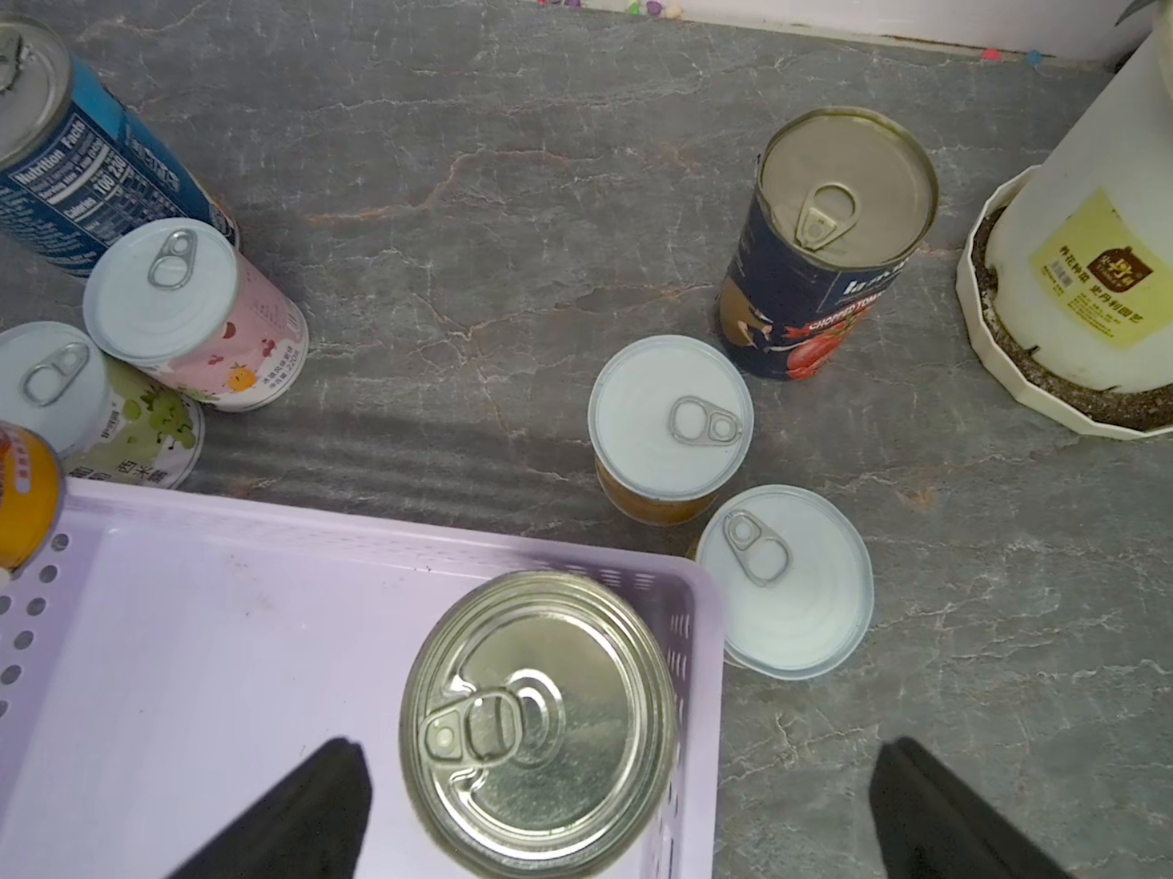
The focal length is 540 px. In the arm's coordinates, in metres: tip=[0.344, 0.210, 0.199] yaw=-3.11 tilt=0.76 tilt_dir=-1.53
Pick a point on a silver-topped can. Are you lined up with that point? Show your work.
Silver-topped can: at (538, 725)
Where the gripper would land, going straight down: (618, 721)
Error right in the picture ≈ -0.025 m
Error up in the picture ≈ -0.001 m
Picture right, in the arm's axes = (cos(yaw), sin(yaw)) = (cos(-3.11), sin(-3.11)) = (-1.000, -0.032)
Picture up, in the arm's axes = (-sin(yaw), cos(yaw)) = (0.032, -1.000)
Move = error right × picture right + error up × picture up = -0.025 × (-1.000, -0.032) + (-0.001) × (0.032, -1.000) = (0.025, 0.002) m
Target = tip + move = (0.344, 0.210) + (0.025, 0.002) = (0.369, 0.212) m
Length of the move = √(0.025² + 0.002²) = 0.025 m
Lined up (within 0.02 m)? 0.025 ≥ 0.02, so no
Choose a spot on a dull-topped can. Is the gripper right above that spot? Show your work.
Dull-topped can: at (186, 311)
Where the gripper would land, going straight down: (618, 721)
Error right in the picture ≈ -0.209 m
Error up in the picture ≈ 0.162 m
Picture right, in the arm's axes = (cos(yaw), sin(yaw)) = (cos(-3.11), sin(-3.11)) = (-1.000, -0.032)
Picture up, in the arm's axes = (-sin(yaw), cos(yaw)) = (0.032, -1.000)
Move = error right × picture right + error up × picture up = -0.209 × (-1.000, -0.032) + 0.162 × (0.032, -1.000) = (0.214, -0.155) m
Target = tip + move = (0.344, 0.210) + (0.214, -0.155) = (0.558, 0.055) m
Length of the move = √(0.214² + (-0.155)²) = 0.264 m
Lined up (within 0.02 m)? 0.264 ≥ 0.02, so no
